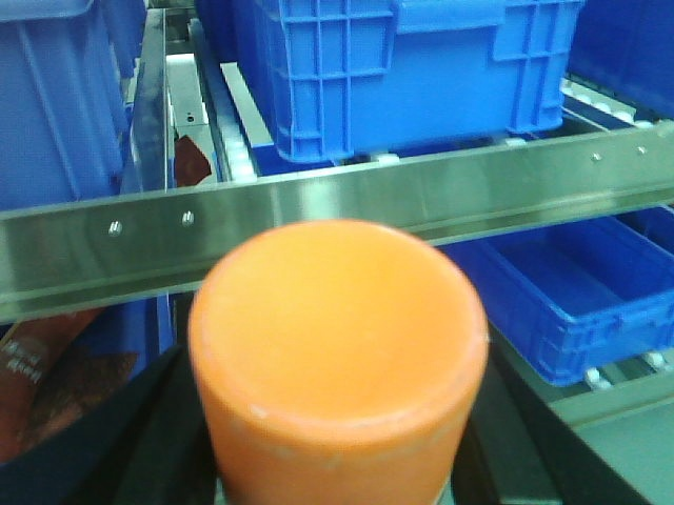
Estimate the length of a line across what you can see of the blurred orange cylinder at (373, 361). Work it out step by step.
True span ≈ 4.3 cm
Opposite edges: (192, 361), (487, 361)
Apparent span = 487 - 192 = 295 px
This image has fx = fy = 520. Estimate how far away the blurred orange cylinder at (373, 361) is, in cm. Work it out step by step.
Distance from the camera = focal length * true span / apparent span = 520 * 4.3 / 295 = 7.6 cm
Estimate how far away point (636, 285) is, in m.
1.071
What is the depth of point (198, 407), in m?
0.090
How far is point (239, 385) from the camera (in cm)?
7.2
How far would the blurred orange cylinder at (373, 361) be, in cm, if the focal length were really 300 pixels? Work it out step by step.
Distance from the camera = focal length * true span / apparent span = 300 * 4.3 / 295 = 4.4 cm
